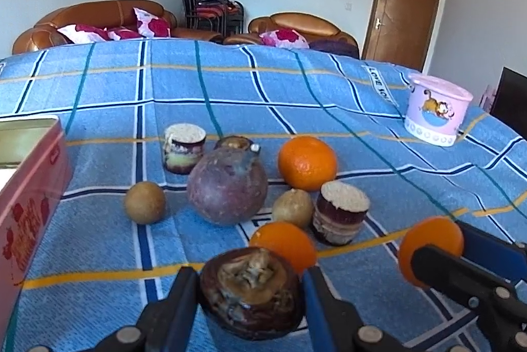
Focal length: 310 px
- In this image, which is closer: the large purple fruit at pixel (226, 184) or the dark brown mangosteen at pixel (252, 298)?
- The dark brown mangosteen
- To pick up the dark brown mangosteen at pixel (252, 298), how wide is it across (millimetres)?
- Approx. 36 millimetres
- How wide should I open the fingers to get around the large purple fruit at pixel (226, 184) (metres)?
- Approx. 0.047 metres
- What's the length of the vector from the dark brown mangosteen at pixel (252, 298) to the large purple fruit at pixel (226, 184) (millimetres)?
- Approx. 83 millimetres
